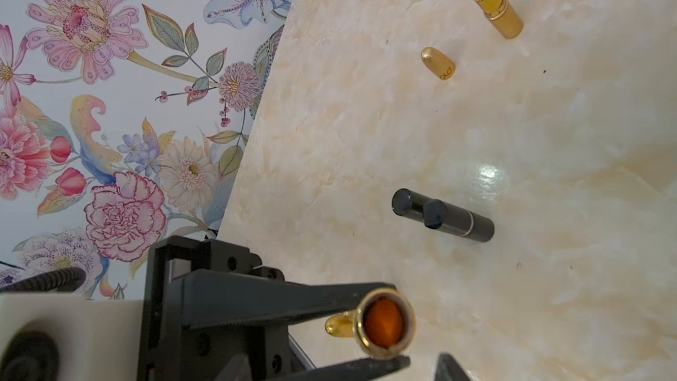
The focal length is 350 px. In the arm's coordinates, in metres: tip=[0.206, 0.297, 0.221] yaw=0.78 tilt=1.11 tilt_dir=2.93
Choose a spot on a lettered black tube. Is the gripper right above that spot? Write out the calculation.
Lettered black tube: pixel (444, 218)
Spot straight below the gripper: (581, 355)
Offset right in the picture ≈ -0.044 m
Offset up in the picture ≈ 0.080 m
Picture right, in the arm's axes = (cos(yaw), sin(yaw)) = (cos(0.78), sin(0.78)) = (0.711, 0.703)
Picture up, in the arm's axes = (-sin(yaw), cos(yaw)) = (-0.703, 0.711)
Move = offset right · picture right + offset up · picture up = -0.044 · (0.711, 0.703) + 0.080 · (-0.703, 0.711) = (-0.088, 0.026) m
Target = tip + move = (0.206, 0.297) + (-0.088, 0.026) = (0.118, 0.323) m
Length of the move = √((-0.088)² + 0.026²) = 0.092 m
Lined up (within 0.02 m)? 0.092 ≥ 0.02, so no
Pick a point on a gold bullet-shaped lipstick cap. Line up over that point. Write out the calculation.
Gold bullet-shaped lipstick cap: pixel (438, 62)
Spot straight below the gripper: (581, 355)
Offset right in the picture ≈ -0.060 m
Offset up in the picture ≈ 0.237 m
Picture right, in the arm's axes = (cos(yaw), sin(yaw)) = (cos(0.78), sin(0.78)) = (0.711, 0.703)
Picture up, in the arm's axes = (-sin(yaw), cos(yaw)) = (-0.703, 0.711)
Move = offset right · picture right + offset up · picture up = -0.060 · (0.711, 0.703) + 0.237 · (-0.703, 0.711) = (-0.209, 0.126) m
Target = tip + move = (0.206, 0.297) + (-0.209, 0.126) = (-0.003, 0.423) m
Length of the move = √((-0.209)² + 0.126²) = 0.244 m
Lined up before moving (within 0.02 m)? 0.244 ≥ 0.02, so no
